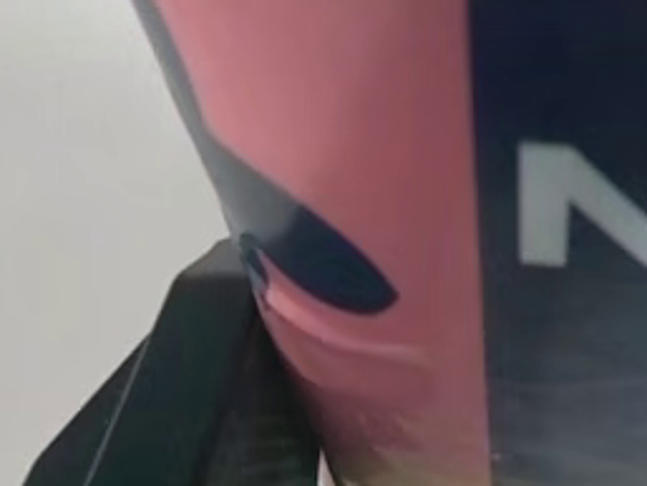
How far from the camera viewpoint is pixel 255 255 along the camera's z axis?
63 mm

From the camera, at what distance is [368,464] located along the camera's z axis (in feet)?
0.237

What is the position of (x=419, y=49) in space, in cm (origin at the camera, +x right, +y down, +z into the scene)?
(0.5, -1.0, 4.9)

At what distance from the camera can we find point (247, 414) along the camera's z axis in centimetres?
6.8

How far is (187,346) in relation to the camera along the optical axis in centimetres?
7.1

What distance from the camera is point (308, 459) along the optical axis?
0.080m

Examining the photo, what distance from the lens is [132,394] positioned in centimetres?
6.8

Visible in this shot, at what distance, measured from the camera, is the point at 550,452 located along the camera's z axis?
6.0 centimetres

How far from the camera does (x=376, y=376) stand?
6.1 centimetres

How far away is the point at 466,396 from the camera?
0.192ft
